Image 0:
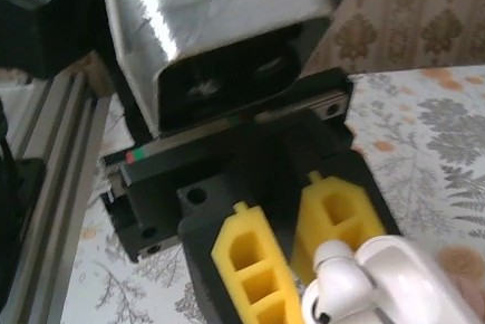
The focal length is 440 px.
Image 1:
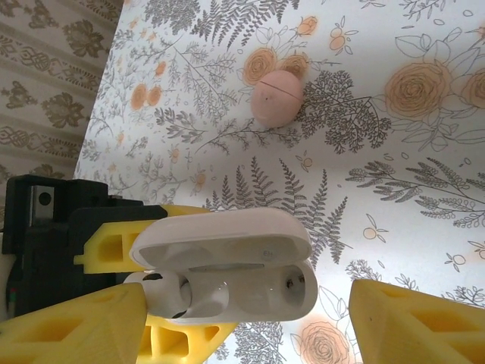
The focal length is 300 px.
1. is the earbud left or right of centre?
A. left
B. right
A
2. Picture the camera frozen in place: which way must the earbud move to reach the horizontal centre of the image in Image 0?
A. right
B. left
B
